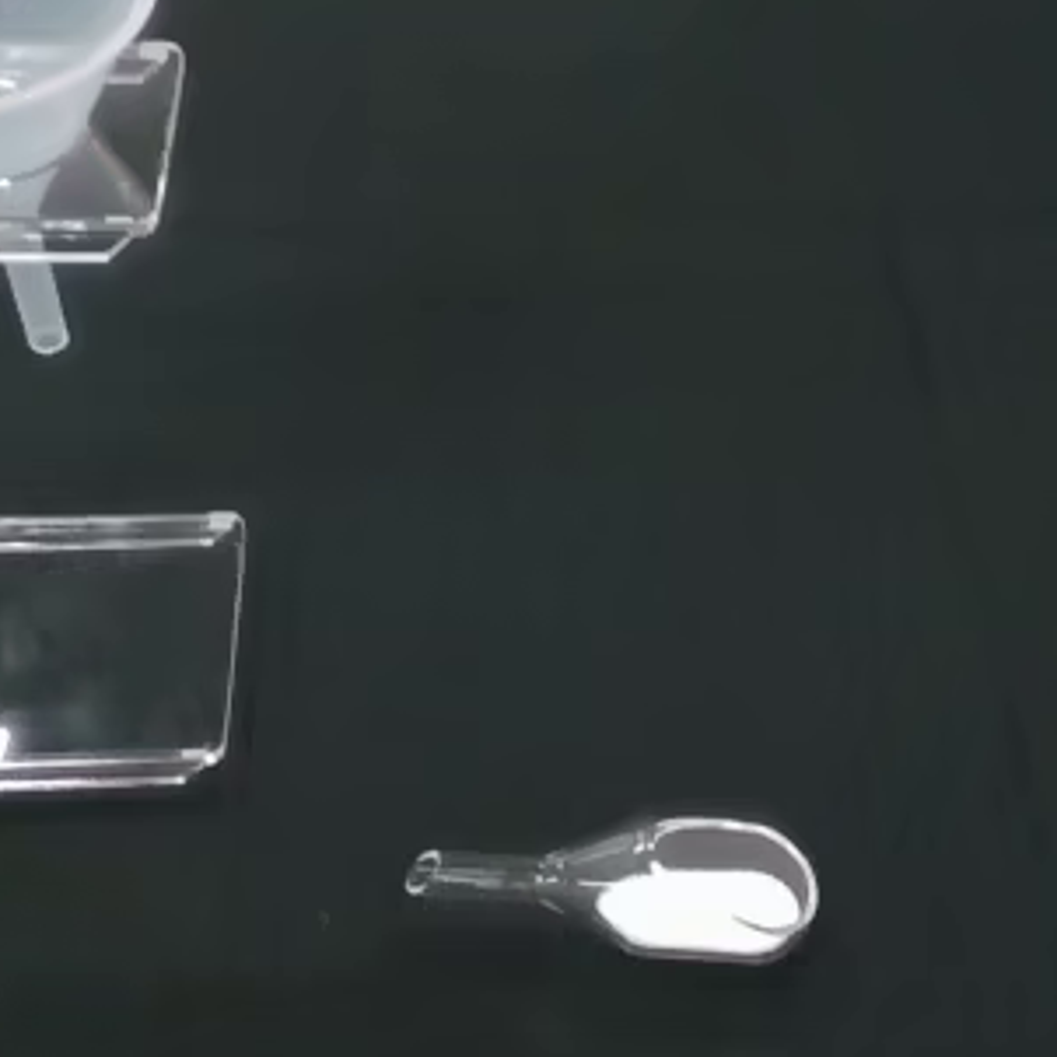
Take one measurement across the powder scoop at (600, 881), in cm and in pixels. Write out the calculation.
Real size ~ 10.6 cm
Endpoints: (416, 867), (817, 898)
Size in the image = sqrt((817 - 416)**2 + (898 - 867)**2) = 402 px
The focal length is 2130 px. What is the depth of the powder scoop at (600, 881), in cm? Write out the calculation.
Distance from the camera = focal length * real size / size in the image = 2130 * 10.6 / 402 = 56.2 cm
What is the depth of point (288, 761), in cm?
59.4
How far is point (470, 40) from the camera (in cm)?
87.4
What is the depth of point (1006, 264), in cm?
77.4
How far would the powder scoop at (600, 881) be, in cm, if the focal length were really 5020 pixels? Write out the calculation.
Distance from the camera = focal length * real size / size in the image = 5020 * 10.6 / 402 = 132.4 cm
